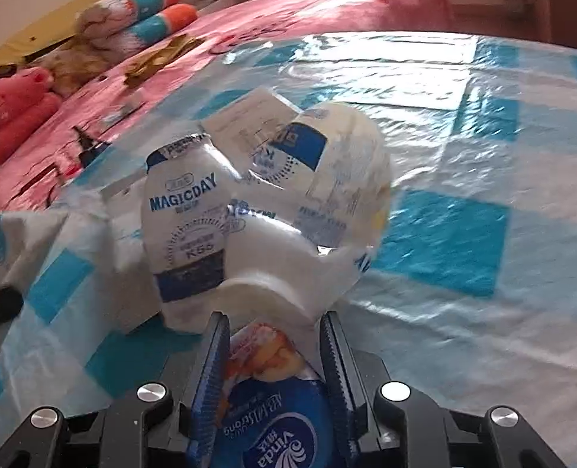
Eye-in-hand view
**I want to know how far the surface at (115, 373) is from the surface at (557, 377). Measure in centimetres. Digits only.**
19.6

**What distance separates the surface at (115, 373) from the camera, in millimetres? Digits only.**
160

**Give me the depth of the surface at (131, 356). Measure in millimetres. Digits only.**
165

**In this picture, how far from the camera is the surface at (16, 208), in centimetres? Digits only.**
71.5

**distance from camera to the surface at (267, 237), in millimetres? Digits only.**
123

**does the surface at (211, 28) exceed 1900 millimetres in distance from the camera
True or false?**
False.

